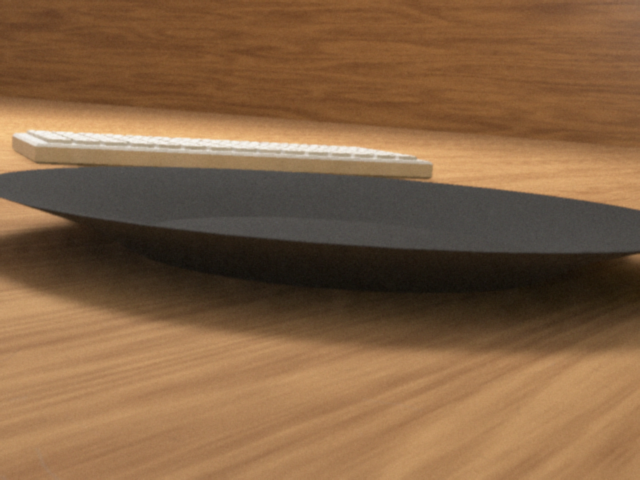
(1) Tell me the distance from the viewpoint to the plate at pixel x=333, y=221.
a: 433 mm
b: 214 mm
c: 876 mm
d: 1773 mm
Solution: a
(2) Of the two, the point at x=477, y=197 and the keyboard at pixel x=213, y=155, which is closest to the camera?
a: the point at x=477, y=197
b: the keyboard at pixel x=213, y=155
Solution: a
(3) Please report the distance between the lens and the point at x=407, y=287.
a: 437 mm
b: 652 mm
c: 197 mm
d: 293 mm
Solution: d
